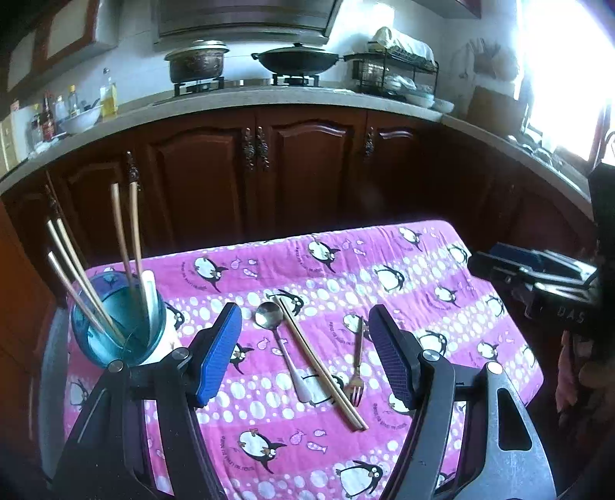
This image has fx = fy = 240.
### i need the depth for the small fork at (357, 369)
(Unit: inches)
11.2 inches

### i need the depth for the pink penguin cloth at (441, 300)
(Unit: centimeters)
37.4 centimeters

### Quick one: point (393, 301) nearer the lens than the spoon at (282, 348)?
No

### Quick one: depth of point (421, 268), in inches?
16.4 inches

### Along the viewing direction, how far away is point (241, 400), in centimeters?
24.6 centimeters

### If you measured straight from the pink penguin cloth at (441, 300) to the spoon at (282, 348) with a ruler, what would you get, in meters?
0.292 meters

